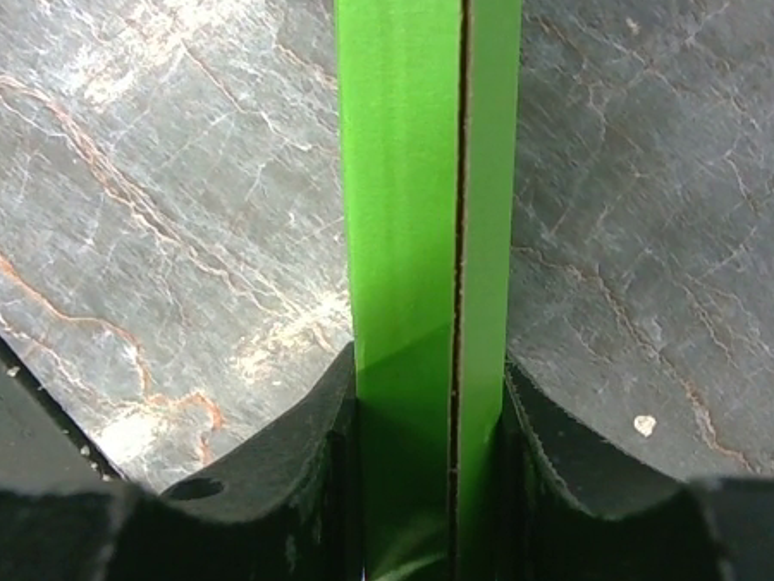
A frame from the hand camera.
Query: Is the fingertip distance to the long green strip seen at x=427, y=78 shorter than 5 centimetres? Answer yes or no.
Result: no
